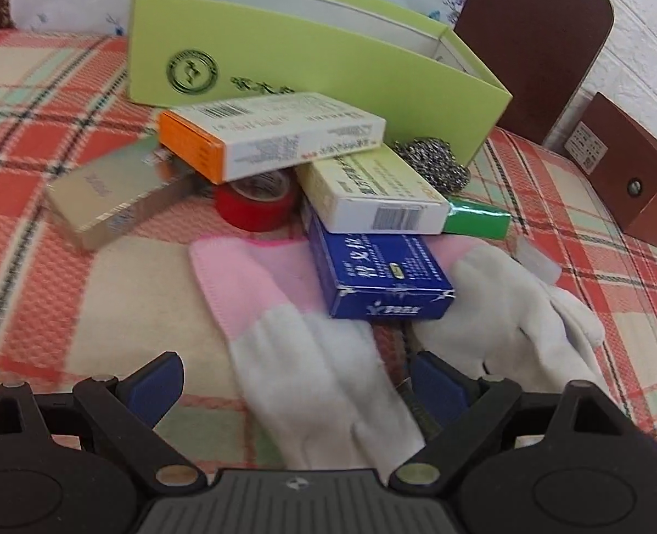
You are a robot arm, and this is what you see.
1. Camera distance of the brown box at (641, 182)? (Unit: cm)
about 39.4cm
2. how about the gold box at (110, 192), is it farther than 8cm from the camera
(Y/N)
Y
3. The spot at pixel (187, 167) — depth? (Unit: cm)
about 20.7cm
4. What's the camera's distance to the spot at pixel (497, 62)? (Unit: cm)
about 41.2cm
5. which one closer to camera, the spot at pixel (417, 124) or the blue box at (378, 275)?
the blue box at (378, 275)
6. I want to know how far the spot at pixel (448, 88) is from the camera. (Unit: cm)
about 26.6cm
